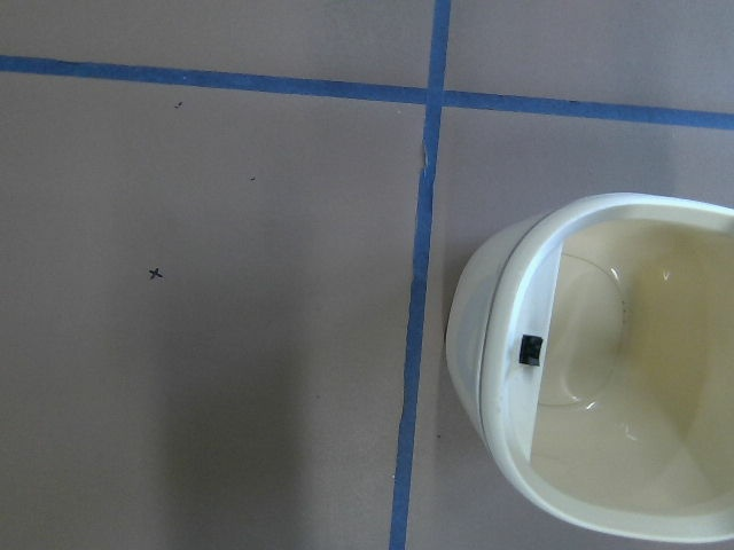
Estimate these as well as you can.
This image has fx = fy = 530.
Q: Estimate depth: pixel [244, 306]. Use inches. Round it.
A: approximately 13 in
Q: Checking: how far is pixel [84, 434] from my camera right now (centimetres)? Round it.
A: approximately 34 cm
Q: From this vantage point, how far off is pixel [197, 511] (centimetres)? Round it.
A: approximately 34 cm
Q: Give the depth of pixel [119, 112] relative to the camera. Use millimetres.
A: approximately 333 mm
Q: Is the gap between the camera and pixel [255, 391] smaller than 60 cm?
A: yes
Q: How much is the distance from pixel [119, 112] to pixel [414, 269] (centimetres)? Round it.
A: approximately 21 cm
